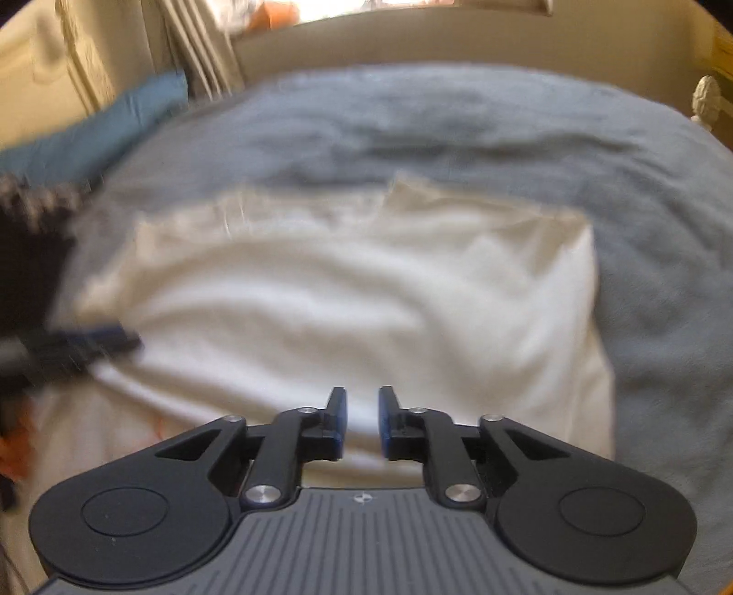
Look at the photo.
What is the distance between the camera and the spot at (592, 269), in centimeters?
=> Its depth is about 21.6 cm.
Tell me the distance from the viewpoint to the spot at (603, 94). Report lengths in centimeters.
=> 44.6 cm, roughly.
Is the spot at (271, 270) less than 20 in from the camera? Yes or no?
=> Yes
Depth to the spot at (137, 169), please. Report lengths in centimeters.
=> Roughly 56.6 cm.
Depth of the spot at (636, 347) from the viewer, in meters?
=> Estimated at 0.177 m.
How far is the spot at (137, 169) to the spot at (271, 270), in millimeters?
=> Just about 573 mm.
